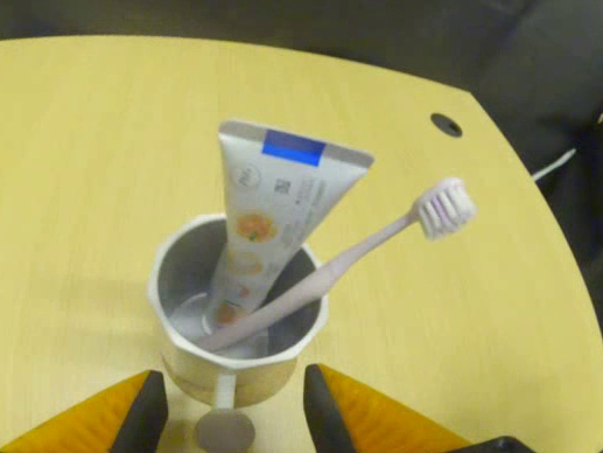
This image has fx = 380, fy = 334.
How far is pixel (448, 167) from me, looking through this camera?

52.4 cm

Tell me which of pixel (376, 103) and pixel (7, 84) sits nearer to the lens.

pixel (7, 84)

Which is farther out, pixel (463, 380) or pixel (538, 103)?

pixel (538, 103)

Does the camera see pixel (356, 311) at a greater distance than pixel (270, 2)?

no

